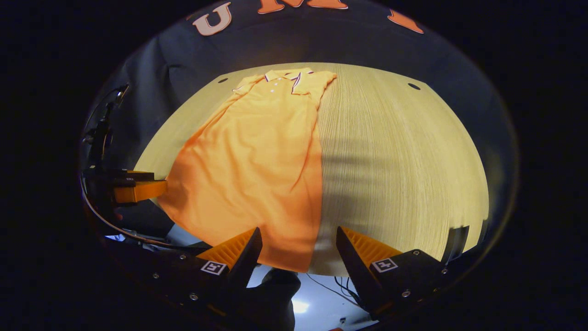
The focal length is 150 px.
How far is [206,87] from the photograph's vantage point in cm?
49.5

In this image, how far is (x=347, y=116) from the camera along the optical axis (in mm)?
238

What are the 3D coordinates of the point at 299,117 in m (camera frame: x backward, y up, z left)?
(-0.236, 0.099, -0.008)

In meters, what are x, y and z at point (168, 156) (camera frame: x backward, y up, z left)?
(-0.244, 0.032, 0.287)

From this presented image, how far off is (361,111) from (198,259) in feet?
1.071

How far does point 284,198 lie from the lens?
0.166m

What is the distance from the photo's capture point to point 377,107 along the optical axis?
0.829 ft

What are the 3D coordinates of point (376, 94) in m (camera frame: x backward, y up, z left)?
(-0.294, 0.222, -0.213)

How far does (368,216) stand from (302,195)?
82 millimetres

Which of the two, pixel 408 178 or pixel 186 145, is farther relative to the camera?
pixel 186 145

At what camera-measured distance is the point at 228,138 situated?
0.227 metres

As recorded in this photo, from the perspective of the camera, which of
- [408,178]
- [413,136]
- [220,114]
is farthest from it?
[220,114]

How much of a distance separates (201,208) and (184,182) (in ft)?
0.219

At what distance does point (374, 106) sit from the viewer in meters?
0.254

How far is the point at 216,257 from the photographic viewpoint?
3.10 inches

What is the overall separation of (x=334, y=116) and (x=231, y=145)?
0.184 m

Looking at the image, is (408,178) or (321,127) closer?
(408,178)

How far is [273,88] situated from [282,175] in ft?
0.923

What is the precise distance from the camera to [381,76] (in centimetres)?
38.3

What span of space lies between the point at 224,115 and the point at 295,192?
0.782ft

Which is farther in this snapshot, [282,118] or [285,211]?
[282,118]

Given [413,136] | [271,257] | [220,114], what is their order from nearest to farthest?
[271,257], [413,136], [220,114]

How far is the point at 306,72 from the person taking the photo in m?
0.371
